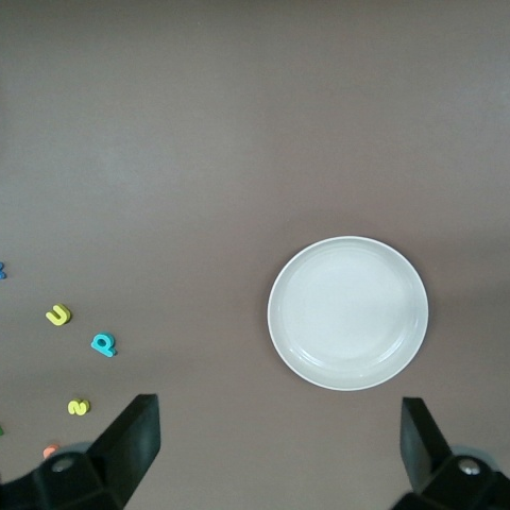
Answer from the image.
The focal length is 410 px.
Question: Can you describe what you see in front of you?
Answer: I see a plain greyish-brown surface with a round white plate on the right. On the left are several small, colourful letter-shaped pieces, including yellow and light blue ones, with some partly cut off or hidden. Two dark gripper fingers reach in from the bottom corners.

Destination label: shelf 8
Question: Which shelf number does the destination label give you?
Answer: Shelf 8

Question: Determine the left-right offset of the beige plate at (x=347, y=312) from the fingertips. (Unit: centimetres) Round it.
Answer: 6 cm to the right

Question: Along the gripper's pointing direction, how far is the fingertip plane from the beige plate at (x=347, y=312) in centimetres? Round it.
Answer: approximately 36 cm

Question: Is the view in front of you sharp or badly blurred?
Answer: Fairly sharp

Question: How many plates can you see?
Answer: One

